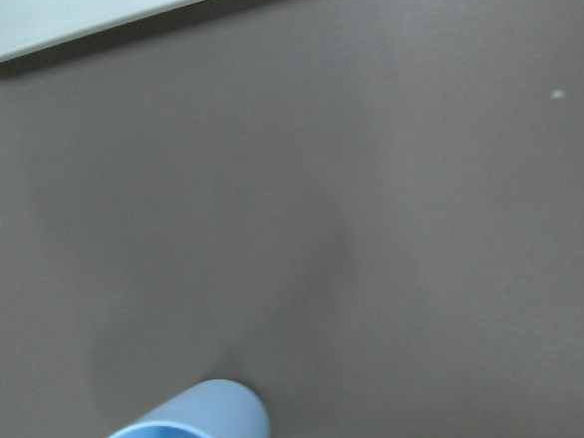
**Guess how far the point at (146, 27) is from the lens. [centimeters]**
27.3 cm

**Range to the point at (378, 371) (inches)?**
10.0 in

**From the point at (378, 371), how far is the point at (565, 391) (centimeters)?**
10.0 cm

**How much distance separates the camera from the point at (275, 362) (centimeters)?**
26.3 cm

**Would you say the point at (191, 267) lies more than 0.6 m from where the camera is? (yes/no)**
no

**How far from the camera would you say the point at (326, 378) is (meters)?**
0.259 m

